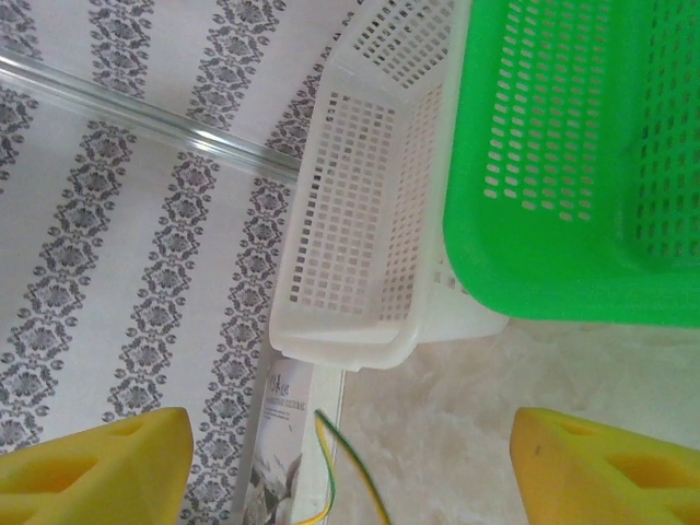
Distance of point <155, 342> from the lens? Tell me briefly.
25.2 in or so.
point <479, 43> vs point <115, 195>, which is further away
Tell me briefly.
Point <115, 195> is farther.
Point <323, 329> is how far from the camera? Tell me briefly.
The depth is 16.9 in.
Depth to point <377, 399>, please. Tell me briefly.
16.6 in.
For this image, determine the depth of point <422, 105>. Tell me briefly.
It's 18.7 in away.
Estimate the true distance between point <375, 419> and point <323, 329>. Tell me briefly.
The distance is about 4.0 in.
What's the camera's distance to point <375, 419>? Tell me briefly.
Looks like 16.4 in.
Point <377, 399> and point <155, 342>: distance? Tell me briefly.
Close to 15.2 in.
